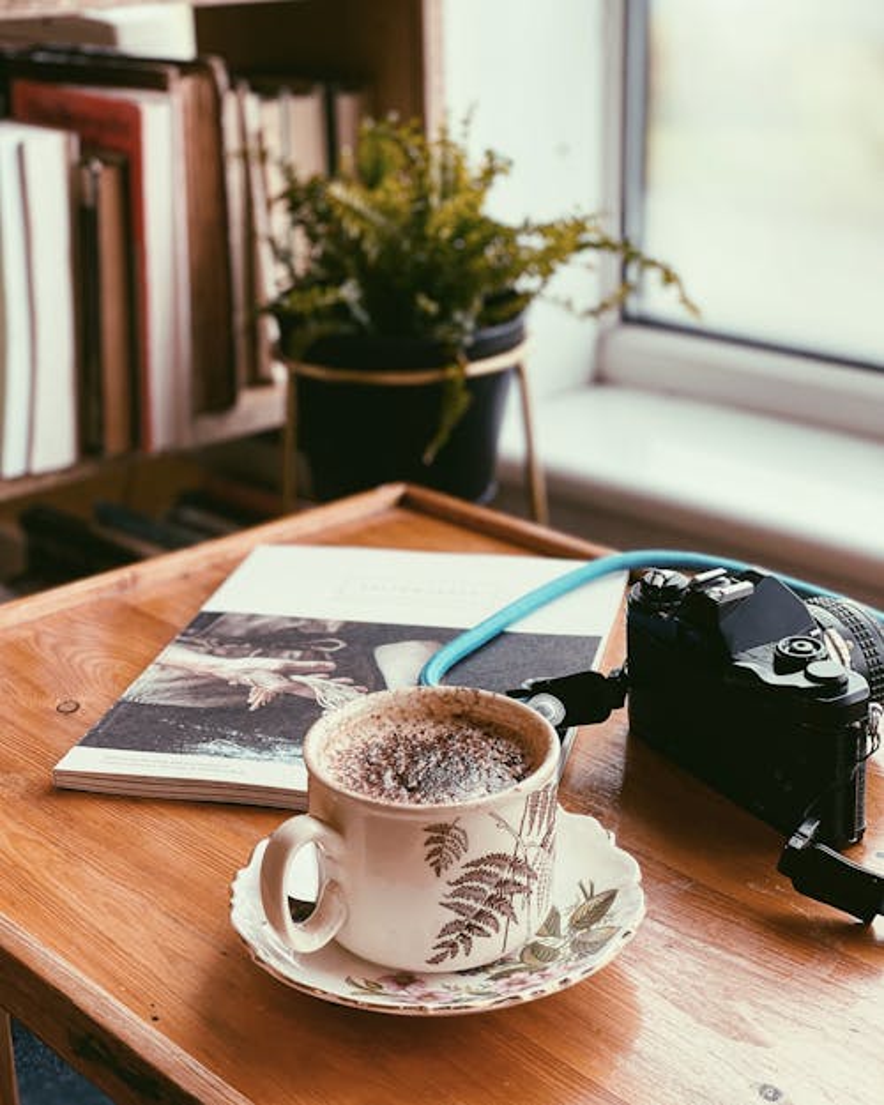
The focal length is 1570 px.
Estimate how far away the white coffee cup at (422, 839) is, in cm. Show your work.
Edge pixels: (263, 852), (554, 852)
Physical size ≈ 11.6 cm
Apparent size = 554 - 263 = 291 px
Depth = focal length · physical size / apparent size = 1570 · 11.6 / 291 = 62.6 cm
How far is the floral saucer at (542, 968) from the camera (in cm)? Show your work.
Edge pixels: (237, 935), (644, 896)
Physical size ≈ 16.8 cm
Apparent size = √((644 - 237)² + (935 - 896)²) = 409 px
Depth = focal length · physical size / apparent size = 1570 · 16.8 / 409 = 64.5 cm
